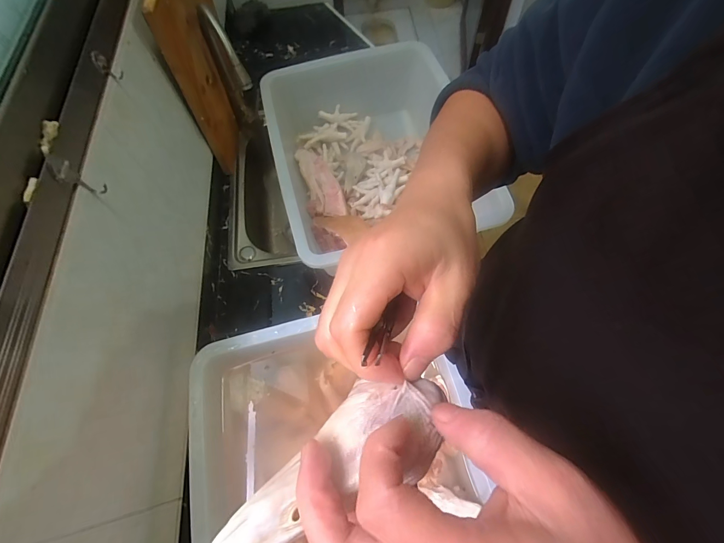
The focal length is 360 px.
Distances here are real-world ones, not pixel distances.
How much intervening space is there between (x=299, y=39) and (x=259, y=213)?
1.712 ft

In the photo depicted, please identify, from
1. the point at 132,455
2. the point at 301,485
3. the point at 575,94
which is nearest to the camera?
the point at 301,485

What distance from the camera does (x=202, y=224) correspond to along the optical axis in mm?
684

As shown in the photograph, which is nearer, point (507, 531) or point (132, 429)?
point (507, 531)

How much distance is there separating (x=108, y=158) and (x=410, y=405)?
483mm

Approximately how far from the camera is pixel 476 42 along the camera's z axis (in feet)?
4.164

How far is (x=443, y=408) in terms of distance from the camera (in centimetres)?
17.4

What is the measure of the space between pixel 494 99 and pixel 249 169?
77.3 cm

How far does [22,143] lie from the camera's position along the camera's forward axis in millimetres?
346

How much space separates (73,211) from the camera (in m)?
0.381

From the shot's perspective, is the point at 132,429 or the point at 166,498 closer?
the point at 132,429

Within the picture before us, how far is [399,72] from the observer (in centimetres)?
79.3

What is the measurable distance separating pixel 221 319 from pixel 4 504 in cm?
44.2

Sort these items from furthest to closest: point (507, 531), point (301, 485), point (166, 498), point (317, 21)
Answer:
point (317, 21) → point (166, 498) → point (301, 485) → point (507, 531)

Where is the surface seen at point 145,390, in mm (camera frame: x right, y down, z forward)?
(-278, 152, 456)

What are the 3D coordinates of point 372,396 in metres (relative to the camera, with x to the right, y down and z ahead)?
(0.005, 0.064, 0.183)

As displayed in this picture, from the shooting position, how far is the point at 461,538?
0.125 metres

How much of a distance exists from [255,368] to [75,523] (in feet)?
0.855

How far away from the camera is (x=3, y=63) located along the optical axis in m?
0.339

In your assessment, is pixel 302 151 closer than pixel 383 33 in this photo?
Yes

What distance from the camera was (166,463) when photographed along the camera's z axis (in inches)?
19.14

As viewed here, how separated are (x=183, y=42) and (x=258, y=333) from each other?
0.521m

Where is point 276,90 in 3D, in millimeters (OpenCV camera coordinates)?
(-187, -395, 777)
